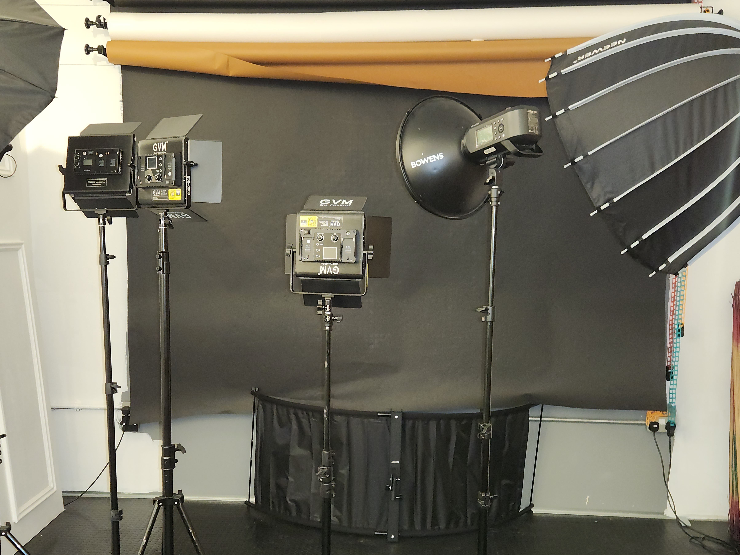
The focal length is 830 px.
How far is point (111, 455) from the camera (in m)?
4.330
